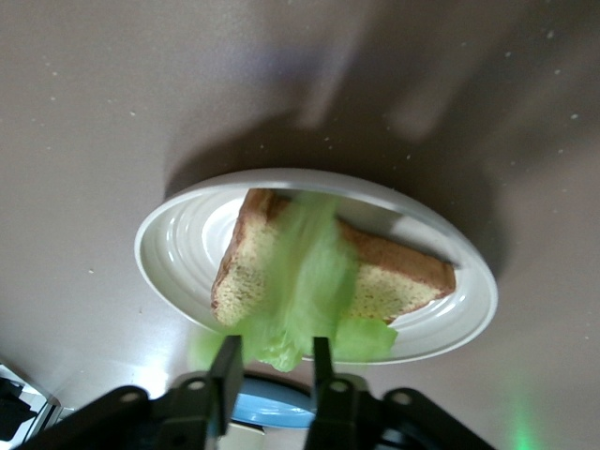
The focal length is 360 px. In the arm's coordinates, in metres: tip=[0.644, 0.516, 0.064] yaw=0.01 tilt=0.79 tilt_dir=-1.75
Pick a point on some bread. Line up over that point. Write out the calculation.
Bread: pixel (398, 280)
Where the gripper would land: (290, 304)
Offset right in the picture: about 0.052 m
Offset up in the picture: about 0.004 m
Picture right, in the arm's axes = (cos(yaw), sin(yaw)) = (cos(0.01), sin(0.01)) = (1.000, 0.010)
Picture up, in the arm's axes = (-sin(yaw), cos(yaw)) = (-0.010, 1.000)
Move = offset right * picture right + offset up * picture up = 0.052 * (1.000, 0.010) + 0.004 * (-0.010, 1.000) = (0.052, 0.005) m
Target = tip + move = (0.644, 0.516) + (0.052, 0.005) = (0.696, 0.521) m
Distance to move = sqrt(0.052^2 + 0.005^2) = 0.052 m
Already lined up (within 0.02 m)? 0.052 >= 0.02, so no
